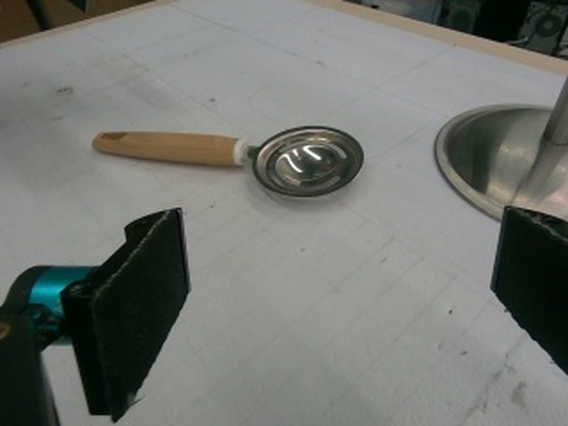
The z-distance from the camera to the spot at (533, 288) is 84 millimetres.
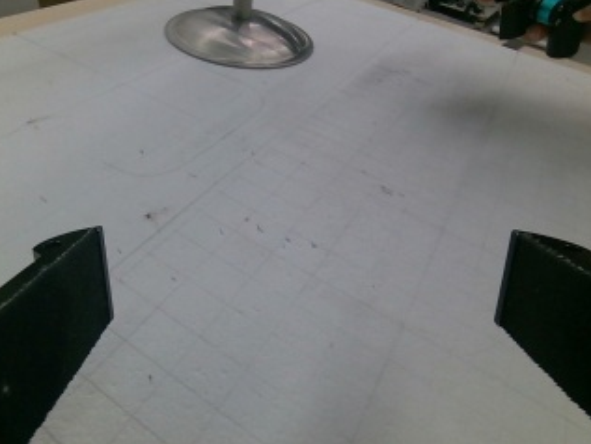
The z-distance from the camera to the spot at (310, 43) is 421 millimetres.
